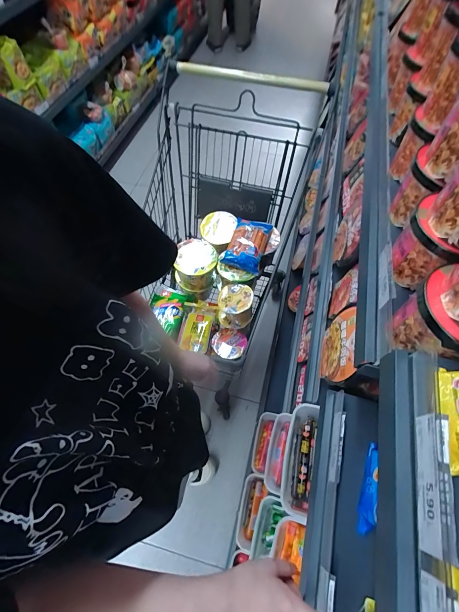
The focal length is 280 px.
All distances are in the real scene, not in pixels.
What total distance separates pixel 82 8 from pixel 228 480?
7.750 ft

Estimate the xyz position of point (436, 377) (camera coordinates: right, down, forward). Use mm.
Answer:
(207, 72, 282)

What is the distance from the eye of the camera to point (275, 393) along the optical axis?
3.613 ft

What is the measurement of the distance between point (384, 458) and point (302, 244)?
3.633 feet

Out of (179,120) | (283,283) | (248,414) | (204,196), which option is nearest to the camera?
(179,120)

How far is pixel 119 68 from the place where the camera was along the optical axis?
179.6 centimetres

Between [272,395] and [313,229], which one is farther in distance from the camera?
[313,229]

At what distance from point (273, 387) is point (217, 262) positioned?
573 millimetres

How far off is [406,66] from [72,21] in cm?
161.4

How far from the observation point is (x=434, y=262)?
36.3cm

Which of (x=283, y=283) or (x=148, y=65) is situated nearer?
(x=283, y=283)

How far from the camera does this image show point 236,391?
4.355ft

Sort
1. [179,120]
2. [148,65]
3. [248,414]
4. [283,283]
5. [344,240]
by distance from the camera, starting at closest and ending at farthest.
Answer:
[344,240] → [179,120] → [248,414] → [283,283] → [148,65]

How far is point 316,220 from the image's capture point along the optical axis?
4.321 feet

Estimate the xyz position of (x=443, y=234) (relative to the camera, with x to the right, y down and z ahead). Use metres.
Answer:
(0.257, -0.086, 0.340)

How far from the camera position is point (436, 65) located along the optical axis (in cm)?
46.3

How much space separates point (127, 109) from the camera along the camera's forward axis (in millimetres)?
1829

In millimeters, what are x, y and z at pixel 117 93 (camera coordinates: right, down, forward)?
(-724, -1374, 1827)

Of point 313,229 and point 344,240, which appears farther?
point 313,229

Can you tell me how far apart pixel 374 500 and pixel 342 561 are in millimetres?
98

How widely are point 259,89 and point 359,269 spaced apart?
54.8cm

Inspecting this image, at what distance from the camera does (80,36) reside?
141.9 centimetres

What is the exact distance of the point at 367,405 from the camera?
1.606 ft
